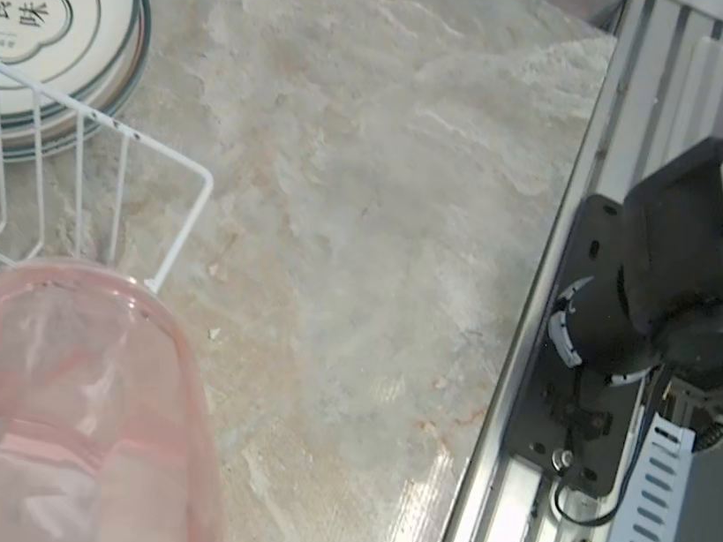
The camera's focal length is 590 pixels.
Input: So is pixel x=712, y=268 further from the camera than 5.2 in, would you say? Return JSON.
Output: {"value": true}
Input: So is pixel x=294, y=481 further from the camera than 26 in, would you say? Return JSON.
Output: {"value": false}
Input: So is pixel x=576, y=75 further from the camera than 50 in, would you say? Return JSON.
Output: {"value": false}
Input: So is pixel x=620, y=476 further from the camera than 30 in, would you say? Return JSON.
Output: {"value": false}
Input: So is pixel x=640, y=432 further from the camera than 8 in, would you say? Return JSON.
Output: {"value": true}
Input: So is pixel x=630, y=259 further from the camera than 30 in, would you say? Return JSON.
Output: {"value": false}
